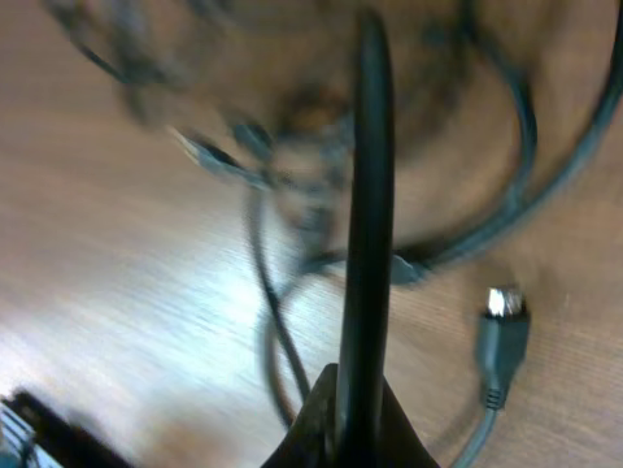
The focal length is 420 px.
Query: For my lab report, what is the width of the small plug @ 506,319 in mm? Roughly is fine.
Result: Approximately 19 mm.
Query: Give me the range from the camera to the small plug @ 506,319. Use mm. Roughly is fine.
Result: Approximately 168 mm.
